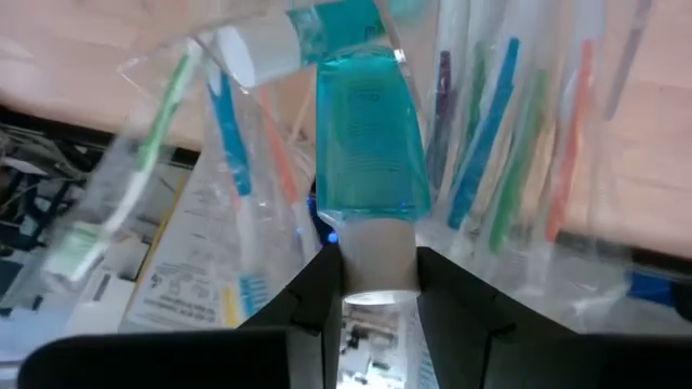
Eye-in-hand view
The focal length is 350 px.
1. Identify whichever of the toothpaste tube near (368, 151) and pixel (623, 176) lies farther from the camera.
pixel (623, 176)
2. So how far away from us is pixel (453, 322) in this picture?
7.4 cm
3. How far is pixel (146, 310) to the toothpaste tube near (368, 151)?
22.6 cm
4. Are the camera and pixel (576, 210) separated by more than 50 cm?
no
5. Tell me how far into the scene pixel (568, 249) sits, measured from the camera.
36.7 cm
